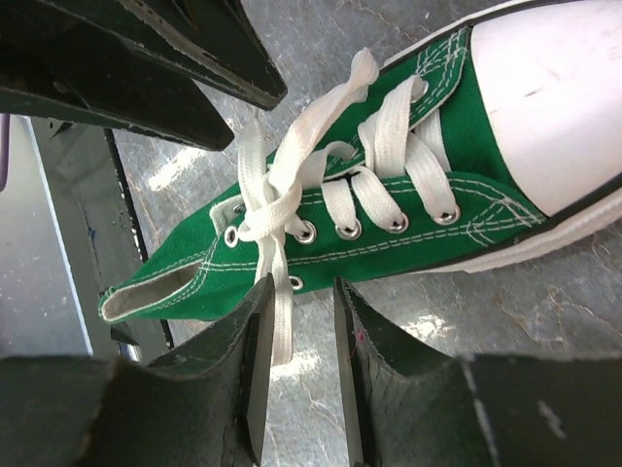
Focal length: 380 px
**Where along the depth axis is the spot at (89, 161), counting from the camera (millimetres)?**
339

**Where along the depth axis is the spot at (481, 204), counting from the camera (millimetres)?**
122

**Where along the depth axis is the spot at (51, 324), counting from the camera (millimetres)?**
407

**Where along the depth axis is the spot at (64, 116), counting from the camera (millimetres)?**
119

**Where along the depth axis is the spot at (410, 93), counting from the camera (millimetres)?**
127

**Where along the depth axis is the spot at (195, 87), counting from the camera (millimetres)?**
149

